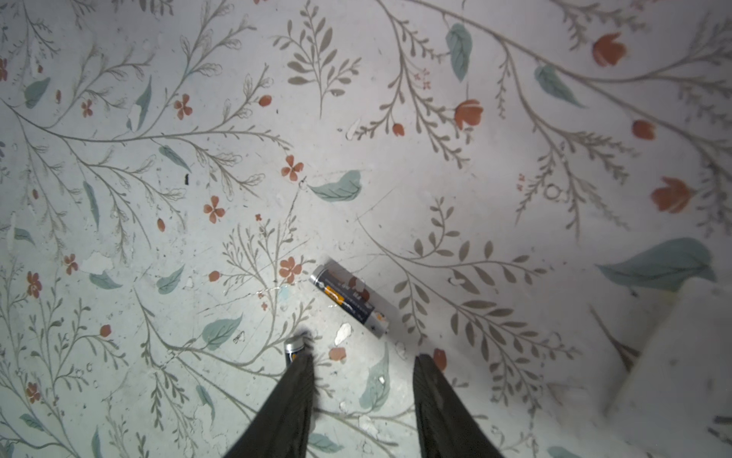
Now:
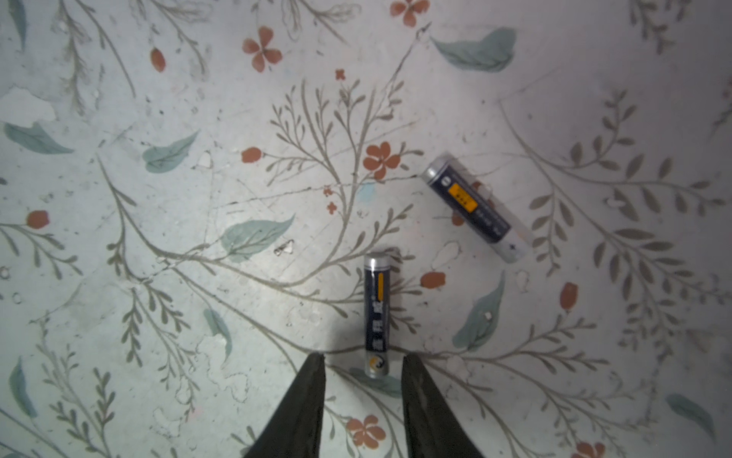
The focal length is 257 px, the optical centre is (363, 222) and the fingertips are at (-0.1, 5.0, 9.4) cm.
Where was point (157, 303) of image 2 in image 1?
[169, 383]
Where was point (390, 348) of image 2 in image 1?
[316, 410]
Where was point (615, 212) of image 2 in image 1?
[459, 288]
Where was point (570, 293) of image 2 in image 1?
[440, 357]
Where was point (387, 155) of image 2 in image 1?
[293, 265]
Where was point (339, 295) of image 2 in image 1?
[277, 370]
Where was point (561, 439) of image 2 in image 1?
out of view
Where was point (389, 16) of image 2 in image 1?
[281, 176]
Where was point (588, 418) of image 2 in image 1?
out of view
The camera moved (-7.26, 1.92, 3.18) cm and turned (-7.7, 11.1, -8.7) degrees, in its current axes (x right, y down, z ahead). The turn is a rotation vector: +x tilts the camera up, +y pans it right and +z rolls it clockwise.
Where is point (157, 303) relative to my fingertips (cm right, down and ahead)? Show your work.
In image 1: (169, 383)
Lens distortion: small
With the camera's turn undone = (169, 383) rotated by (7.7, -11.1, 8.7) degrees = (71, 326)
Disparity in x = 71 - 157 = -86 px
Pixels from centre = 71 - 363 = -292 px
Depth = (focal length * move right - pixels from centre * move ahead) / disparity = (257 * (-7.26) - (-292) * 3.18) / (-86) = (-1865.82 - (-928.56)) / (-86) = -937.26 / (-86) = 10.9 cm
Right of the camera ≈ -8.8 cm
Down from the camera ≈ 3.2 cm
From the fingertips = (right, down, depth) - fingertips = (-8.8, 3.2, 10.9) - (-0.1, 5.0, 9.4) = (-8.7, -1.8, 1.5) cm
Between the fingers? no
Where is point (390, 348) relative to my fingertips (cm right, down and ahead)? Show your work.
In image 1: (316, 410)
Lens distortion: small
With the camera's turn undone = (316, 410) rotated by (7.7, -11.1, 8.7) degrees = (243, 359)
Disparity in x = 243 - 390 = -147 px
Pixels from centre = 243 - 363 = -120 px
Depth = (focal length * move right - pixels from centre * move ahead) / disparity = (257 * (-7.26) - (-120) * 3.18) / (-147) = (-1865.82 - (-381.6)) / (-147) = -1484.22 / (-147) = 10.1 cm
Right of the camera ≈ 1.1 cm
Down from the camera ≈ 4.6 cm
From the fingertips = (right, down, depth) - fingertips = (1.1, 4.6, 10.1) - (-0.1, 5.0, 9.4) = (1.2, -0.4, 0.7) cm
Between the fingers? maybe
